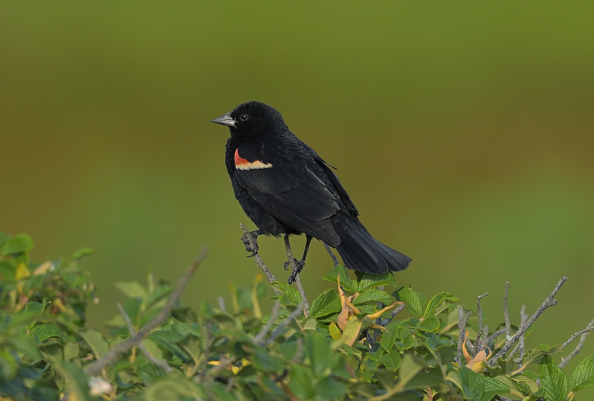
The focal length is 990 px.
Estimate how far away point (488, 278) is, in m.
1.171
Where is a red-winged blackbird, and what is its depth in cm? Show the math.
Position in the image: (296, 192)
Edge pixels: (219, 116), (385, 272)
Size in pixels = sqrt((385 - 219)^2 + (272 - 116)^2) = 228 px
Physical size: about 19.5 cm
Depth = focal length * physical size / size in pixels = 990 * 19.5 / 228 = 84.7 cm
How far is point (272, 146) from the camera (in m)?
0.887
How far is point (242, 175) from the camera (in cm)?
86.8
